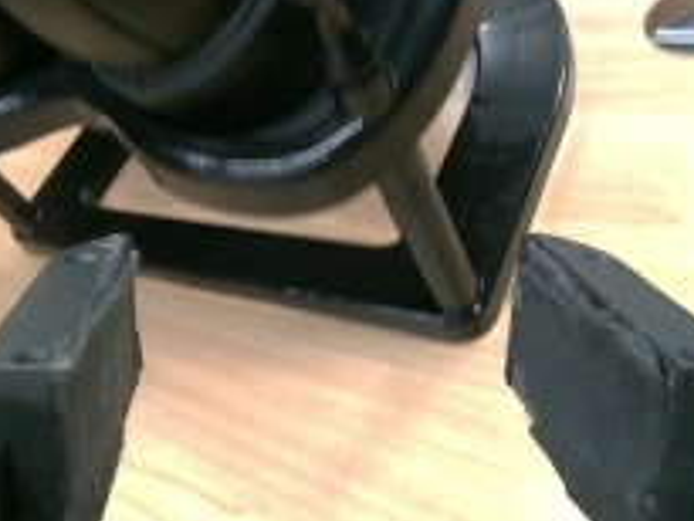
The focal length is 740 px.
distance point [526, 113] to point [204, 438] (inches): 7
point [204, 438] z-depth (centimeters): 28
